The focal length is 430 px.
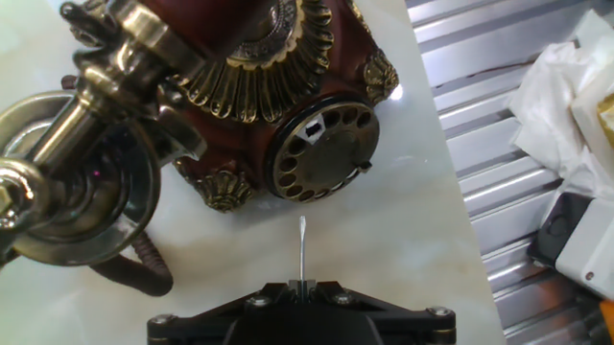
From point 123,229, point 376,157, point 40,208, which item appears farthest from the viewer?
point 376,157

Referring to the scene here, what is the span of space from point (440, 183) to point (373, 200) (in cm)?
6.4

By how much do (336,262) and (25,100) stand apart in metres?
0.29

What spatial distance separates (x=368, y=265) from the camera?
1.272 feet

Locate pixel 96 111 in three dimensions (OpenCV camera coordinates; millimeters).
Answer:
(-55, -15, 112)

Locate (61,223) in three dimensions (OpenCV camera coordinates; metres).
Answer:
(-0.075, 0.017, 0.132)

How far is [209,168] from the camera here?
12.01 inches

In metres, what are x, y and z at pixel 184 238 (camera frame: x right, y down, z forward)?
(-0.104, 0.058, 0.360)

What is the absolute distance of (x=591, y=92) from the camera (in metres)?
0.38

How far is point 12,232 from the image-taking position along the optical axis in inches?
4.26

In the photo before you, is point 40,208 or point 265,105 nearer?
point 40,208

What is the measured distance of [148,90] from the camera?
0.11 meters

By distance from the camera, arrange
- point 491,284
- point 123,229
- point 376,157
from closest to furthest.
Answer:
1. point 123,229
2. point 376,157
3. point 491,284

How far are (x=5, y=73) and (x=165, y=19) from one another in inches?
11.82

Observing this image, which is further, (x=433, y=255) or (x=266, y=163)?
(x=433, y=255)

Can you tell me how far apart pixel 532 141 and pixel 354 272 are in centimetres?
20.4

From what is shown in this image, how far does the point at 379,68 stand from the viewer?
0.33 meters

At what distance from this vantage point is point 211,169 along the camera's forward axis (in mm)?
305

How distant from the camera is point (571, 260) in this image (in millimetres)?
362

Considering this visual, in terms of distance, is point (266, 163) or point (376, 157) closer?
point (266, 163)

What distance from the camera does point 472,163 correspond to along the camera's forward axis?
0.40m

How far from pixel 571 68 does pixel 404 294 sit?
0.25 metres

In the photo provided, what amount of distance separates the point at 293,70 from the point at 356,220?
0.18m
